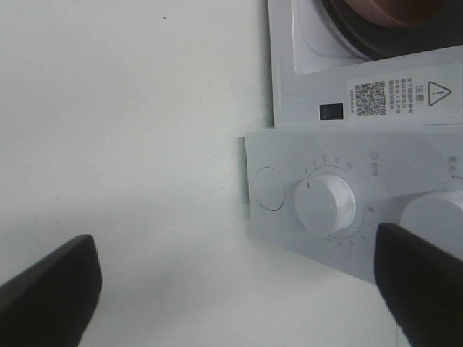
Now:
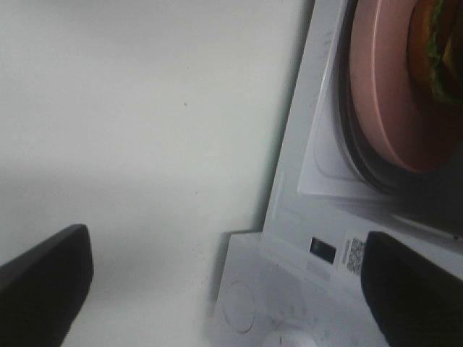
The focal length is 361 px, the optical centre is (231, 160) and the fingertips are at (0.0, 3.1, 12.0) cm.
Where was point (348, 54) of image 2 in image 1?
out of view
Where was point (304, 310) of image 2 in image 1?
[324, 157]
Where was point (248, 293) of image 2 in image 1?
[274, 172]
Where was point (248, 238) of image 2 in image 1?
[262, 131]
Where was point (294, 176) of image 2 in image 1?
[290, 59]
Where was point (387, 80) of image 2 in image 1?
out of view
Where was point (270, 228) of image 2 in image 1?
[280, 118]
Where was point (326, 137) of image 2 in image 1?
[311, 18]
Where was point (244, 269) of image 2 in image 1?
[265, 155]
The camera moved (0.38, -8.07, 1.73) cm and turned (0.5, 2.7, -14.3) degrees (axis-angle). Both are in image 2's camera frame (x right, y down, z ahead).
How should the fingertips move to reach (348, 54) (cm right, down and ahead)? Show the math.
Same point in image 1: out of view, so can't triangulate
Estimated depth ≈ 28.6 cm
Right of the camera = (x - centre x) · depth / focal length = (348 - 231) · 28.6 / 361 = 9.3 cm
Down from the camera = (y - centre y) · depth / focal length = (54 - 160) · 28.6 / 361 = -8.4 cm
From the fingertips = (right, down, depth) - fingertips = (9.3, -8.4, 28.6) - (0.0, 3.1, 12.0) = (9.3, -11.5, 16.6) cm
If I closed now, would that point be between the fingertips? no
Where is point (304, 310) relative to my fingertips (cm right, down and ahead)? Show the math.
Same point in image 1: (324, 157)
Lens distortion: small
Corrected for the turn = (324, 157) rotated by (-0.5, -2.7, 14.3) degrees = (304, 181)
Shift in y = 181 - 310 = -129 px
Pixels from centre = 181 - 160 = 21 px
Depth = (focal length · move down - pixels from centre · move ahead) / shift = (361 · (-8.07) - 21 · 1.73) / (-129) = (-2913.27 - 36.33) / (-129) = -2949.6 / (-129) = 22.9 cm
Right of the camera ≈ 4.5 cm
Down from the camera ≈ 9.4 cm
From the fingertips = (right, down, depth) - fingertips = (4.5, 9.4, 22.9) - (0.0, 3.1, 12.0) = (4.5, 6.3, 10.9) cm
If I closed now, would that point be between the fingertips? no
